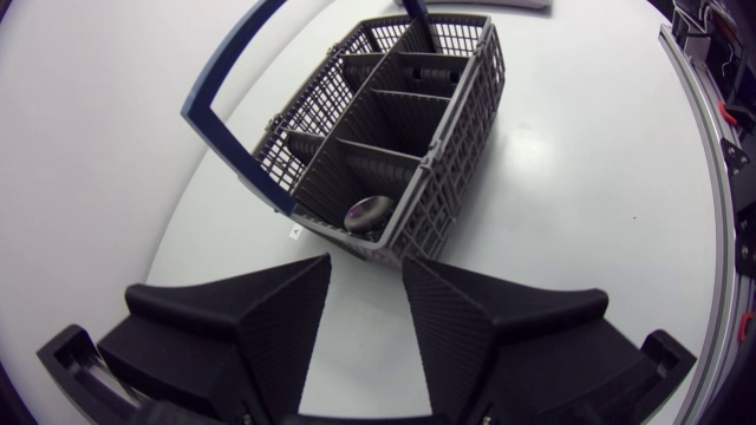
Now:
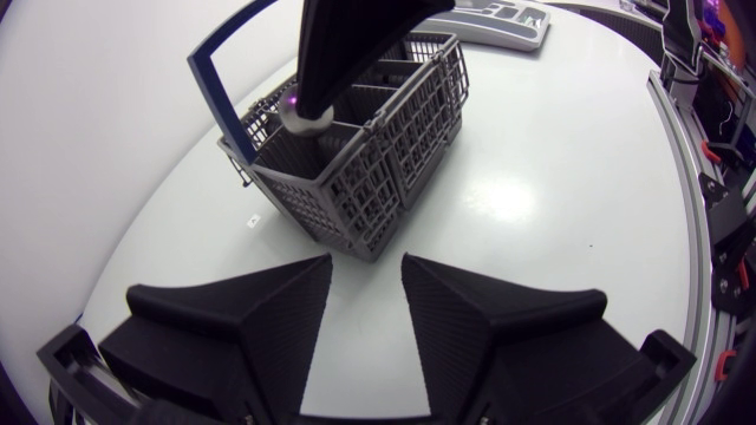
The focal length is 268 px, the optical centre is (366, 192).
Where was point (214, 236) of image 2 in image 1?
[252, 249]
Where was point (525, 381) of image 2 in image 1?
on the gripper
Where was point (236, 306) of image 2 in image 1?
on the gripper
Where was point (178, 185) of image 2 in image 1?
[198, 197]
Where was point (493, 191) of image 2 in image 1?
[535, 171]
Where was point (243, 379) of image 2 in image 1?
on the gripper
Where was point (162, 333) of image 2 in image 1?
on the gripper
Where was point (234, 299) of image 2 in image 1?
on the gripper
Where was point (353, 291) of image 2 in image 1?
hidden
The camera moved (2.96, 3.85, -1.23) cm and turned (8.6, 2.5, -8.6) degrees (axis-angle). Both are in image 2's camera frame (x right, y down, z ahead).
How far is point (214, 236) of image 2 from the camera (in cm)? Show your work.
Same point in image 1: (252, 249)
Lens distortion: too large to triangulate
Estimated depth ≈ 31.9 cm
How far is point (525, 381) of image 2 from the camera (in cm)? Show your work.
Same point in image 1: it moves with the camera, so can't triangulate
Estimated depth ≈ 2.8 cm
